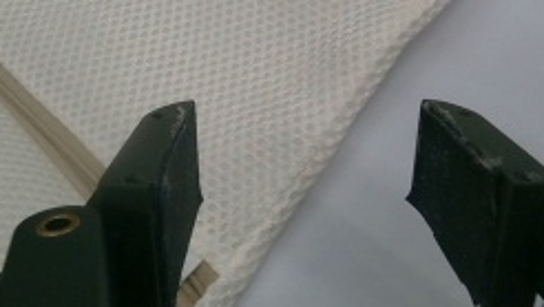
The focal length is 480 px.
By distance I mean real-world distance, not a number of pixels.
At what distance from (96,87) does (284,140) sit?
8.0 centimetres

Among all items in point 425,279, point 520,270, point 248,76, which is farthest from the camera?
point 248,76

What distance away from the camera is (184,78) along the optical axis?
18.6 centimetres

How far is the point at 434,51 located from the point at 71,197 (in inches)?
5.67

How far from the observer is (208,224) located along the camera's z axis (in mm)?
154

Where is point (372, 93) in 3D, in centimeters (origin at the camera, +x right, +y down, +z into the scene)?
(3.7, -2.2, 17.3)

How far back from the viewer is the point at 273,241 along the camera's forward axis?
0.156m

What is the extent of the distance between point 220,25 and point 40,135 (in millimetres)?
82

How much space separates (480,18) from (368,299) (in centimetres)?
12.0

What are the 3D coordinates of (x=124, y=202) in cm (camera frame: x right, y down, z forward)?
(-2.2, 0.7, 7.2)

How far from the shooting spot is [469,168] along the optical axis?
0.261 ft

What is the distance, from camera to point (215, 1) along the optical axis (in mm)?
199

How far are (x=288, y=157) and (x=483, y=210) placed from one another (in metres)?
0.091

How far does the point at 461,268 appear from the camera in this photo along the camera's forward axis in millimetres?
85

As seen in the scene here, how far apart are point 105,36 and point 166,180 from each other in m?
0.145

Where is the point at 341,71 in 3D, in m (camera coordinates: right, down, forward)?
(0.026, -0.030, 0.174)

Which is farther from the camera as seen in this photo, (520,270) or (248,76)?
(248,76)

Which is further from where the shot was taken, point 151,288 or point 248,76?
point 248,76

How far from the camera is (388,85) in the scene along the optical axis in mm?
178

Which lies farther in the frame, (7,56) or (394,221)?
(7,56)

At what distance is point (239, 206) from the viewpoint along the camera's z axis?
0.156 m

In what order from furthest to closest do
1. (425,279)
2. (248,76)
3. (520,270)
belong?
(248,76)
(425,279)
(520,270)

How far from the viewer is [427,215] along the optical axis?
98 millimetres
